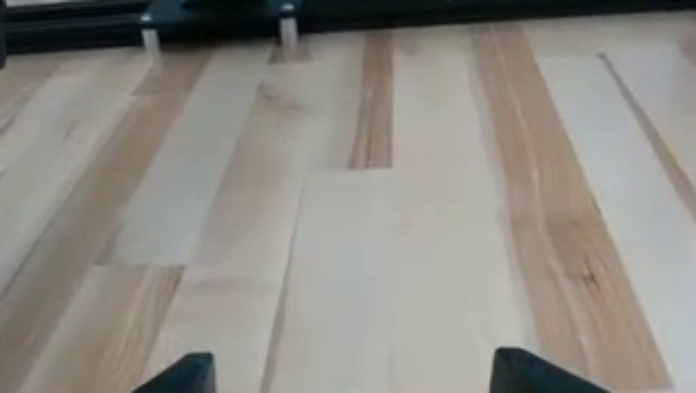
[request] Which has more distance from the camera: the surface at (x=612, y=27) or the surface at (x=12, y=212)?
[reply] the surface at (x=612, y=27)
[request] Which has more distance from the camera: the surface at (x=632, y=347) or the surface at (x=220, y=96)?
[reply] the surface at (x=220, y=96)
[request] Measure the straight-line distance from the surface at (x=12, y=212) to the surface at (x=417, y=167). (in m)
[reply] Close to 0.212 m.
[request] Find the real distance, not the image one, between the surface at (x=220, y=96) and the surface at (x=612, y=27). (in m)
[reply] Looks like 0.283 m.
[request] How much is the distance from the surface at (x=178, y=207) to the surface at (x=690, y=183) in m?
[reply] Close to 0.243 m.
[request] How far back from the lens is the surface at (x=178, y=207) in m?
[reply] 0.357 m from the camera.
[request] The surface at (x=417, y=167) is less than 0.2 m from camera, true? Reply YES or NO.
[reply] NO
[request] How far off is the surface at (x=690, y=183) from whoever took this picture in m?
[reply] About 0.344 m.
